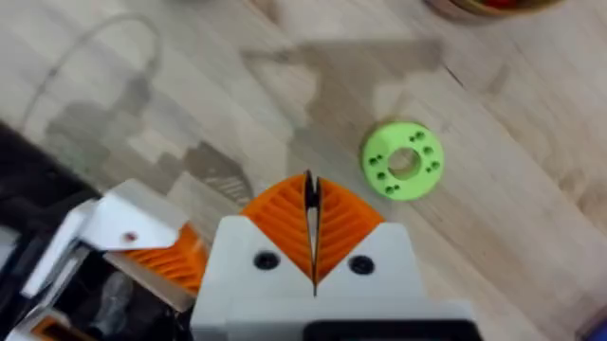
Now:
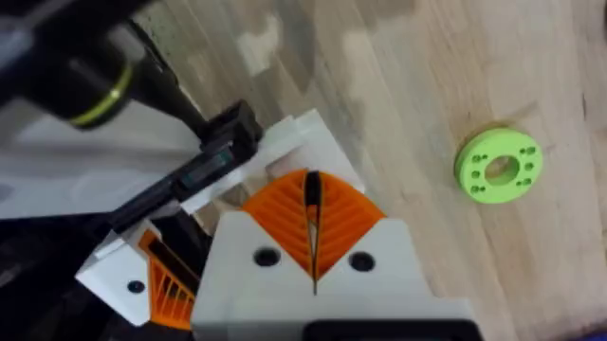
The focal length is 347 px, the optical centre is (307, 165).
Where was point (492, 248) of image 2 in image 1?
[451, 239]
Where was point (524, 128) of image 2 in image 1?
[409, 117]
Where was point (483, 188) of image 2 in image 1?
[397, 187]
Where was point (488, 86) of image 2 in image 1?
[354, 95]
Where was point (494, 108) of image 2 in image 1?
[372, 112]
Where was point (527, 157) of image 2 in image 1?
[421, 142]
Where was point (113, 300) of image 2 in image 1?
out of view
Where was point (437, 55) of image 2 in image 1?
[294, 88]
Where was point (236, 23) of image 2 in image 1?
[123, 128]
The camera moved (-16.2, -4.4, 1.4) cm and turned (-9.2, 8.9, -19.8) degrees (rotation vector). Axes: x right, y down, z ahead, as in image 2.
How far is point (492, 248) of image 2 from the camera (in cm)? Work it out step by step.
In image 1: (451, 239)
Lens distortion: small
Corrected for the turn = (451, 239) rotated by (9.2, -8.9, 19.8) degrees = (367, 213)
Shift in x = 367 - 492 = -125 px
Pixels from centre = 367 - 307 = 60 px
Depth = (focal length · move right - pixels from centre · move ahead) / shift = (347 · (-16.2) - 60 · 1.4) / (-125) = (-5621.4 - 84) / (-125) = -5705.4 / (-125) = 45.6 cm
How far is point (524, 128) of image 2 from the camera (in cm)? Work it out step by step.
In image 1: (409, 117)
Lens distortion: small
Corrected for the turn = (409, 117) rotated by (9.2, -8.9, 19.8) degrees = (375, 91)
Shift in x = 375 - 524 = -149 px
Pixels from centre = 375 - 307 = 68 px
Depth = (focal length · move right - pixels from centre · move ahead) / shift = (347 · (-16.2) - 68 · 1.4) / (-149) = (-5621.4 - 95.2) / (-149) = -5716.6 / (-149) = 38.4 cm
